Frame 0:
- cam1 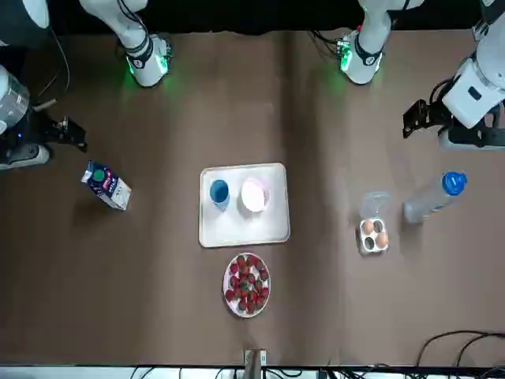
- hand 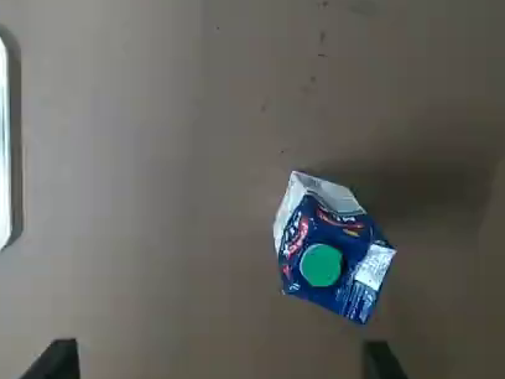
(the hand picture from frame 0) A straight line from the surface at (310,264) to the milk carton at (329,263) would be 14 millimeters long.
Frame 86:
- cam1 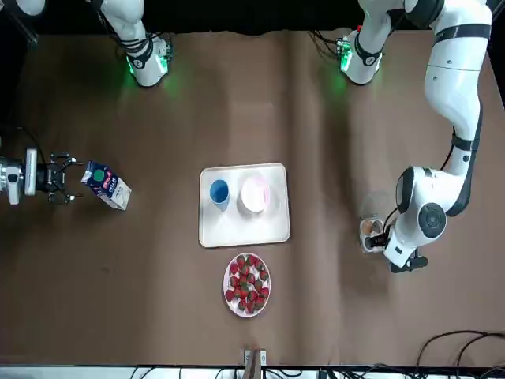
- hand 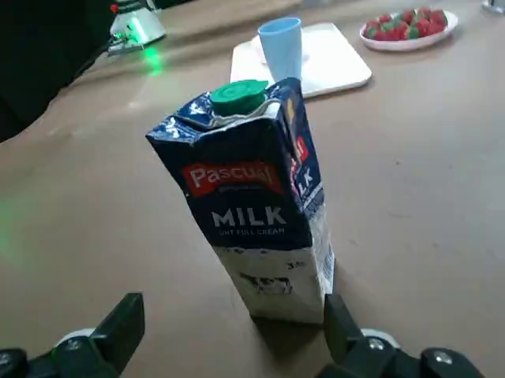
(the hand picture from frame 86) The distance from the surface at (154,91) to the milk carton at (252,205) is 681 millimeters.
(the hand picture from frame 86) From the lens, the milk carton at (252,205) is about 172 millimeters away.
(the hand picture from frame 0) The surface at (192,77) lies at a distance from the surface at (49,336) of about 368 millimeters.
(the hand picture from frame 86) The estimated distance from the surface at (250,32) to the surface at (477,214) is 849 millimeters.
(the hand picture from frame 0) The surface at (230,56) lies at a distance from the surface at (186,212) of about 189 millimeters.
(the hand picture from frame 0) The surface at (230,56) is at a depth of 538 millimeters.
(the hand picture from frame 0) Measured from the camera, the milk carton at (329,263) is 384 millimeters away.
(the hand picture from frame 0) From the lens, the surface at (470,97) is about 548 millimeters away.
